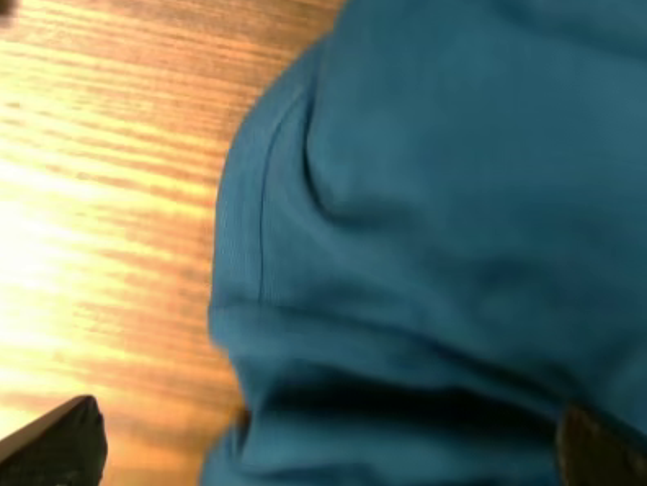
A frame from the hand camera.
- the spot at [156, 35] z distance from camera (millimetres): 157
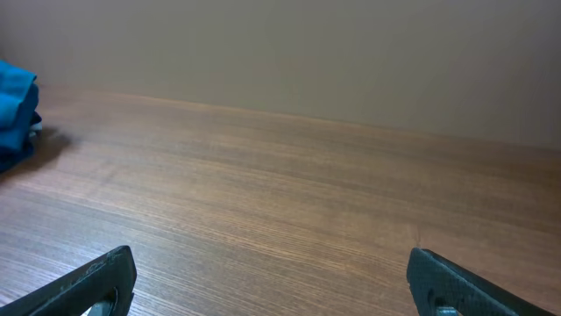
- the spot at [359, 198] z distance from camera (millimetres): 399
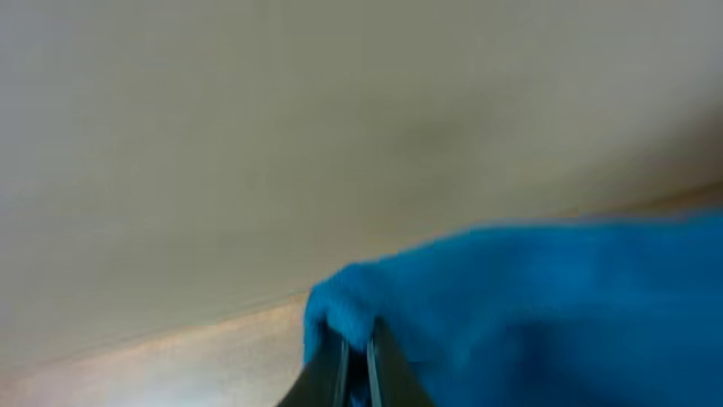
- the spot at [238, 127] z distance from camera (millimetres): 318
